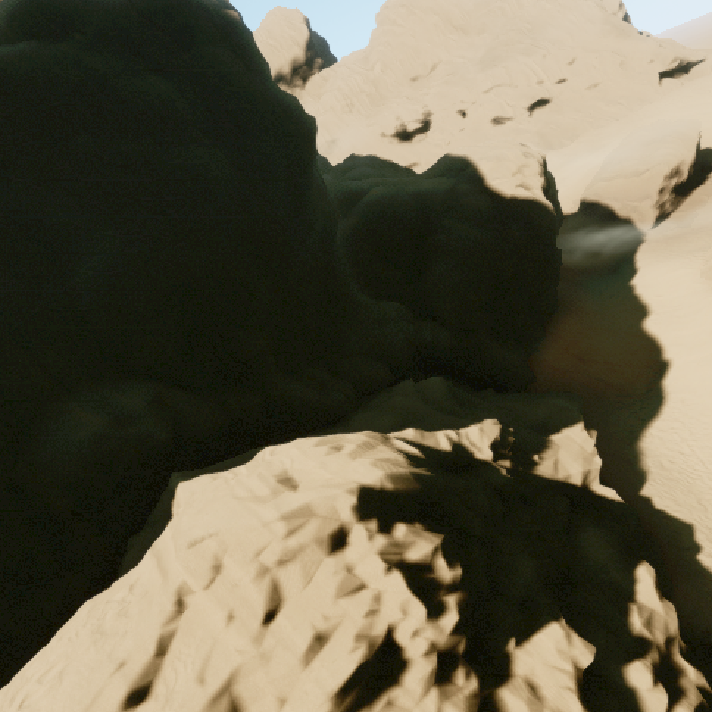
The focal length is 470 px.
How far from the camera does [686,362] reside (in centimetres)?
2339

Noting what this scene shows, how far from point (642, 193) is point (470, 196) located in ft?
55.9

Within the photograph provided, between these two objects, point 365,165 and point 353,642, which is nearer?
point 353,642

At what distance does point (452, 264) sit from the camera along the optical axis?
1135 inches

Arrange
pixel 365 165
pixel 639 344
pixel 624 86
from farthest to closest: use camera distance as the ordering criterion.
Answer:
1. pixel 624 86
2. pixel 365 165
3. pixel 639 344

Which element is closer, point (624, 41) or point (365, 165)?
point (365, 165)

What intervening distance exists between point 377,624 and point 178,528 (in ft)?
14.4

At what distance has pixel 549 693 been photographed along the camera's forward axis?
8.91 metres

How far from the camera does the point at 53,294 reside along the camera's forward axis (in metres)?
19.5

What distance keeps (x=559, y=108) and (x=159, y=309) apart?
5875cm

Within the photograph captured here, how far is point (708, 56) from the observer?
54.4 meters

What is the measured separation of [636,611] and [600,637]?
5.78 feet

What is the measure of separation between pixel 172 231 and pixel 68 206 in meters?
3.99

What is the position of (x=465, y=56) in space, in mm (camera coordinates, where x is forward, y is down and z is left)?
(65839, -40713, -15346)

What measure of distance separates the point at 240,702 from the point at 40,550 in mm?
10135

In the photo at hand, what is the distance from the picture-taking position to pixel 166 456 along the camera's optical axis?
1674 cm

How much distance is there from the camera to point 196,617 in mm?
9060

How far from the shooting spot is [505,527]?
41.7 feet

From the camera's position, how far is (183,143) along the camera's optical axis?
2025 cm

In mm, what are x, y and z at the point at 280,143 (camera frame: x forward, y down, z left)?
(22178, -9447, 3254)

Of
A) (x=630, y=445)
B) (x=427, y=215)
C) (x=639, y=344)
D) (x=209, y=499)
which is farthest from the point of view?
(x=427, y=215)

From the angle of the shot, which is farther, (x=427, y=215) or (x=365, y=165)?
(x=365, y=165)

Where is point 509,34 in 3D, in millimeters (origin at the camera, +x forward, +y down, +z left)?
(62163, -41556, -20294)
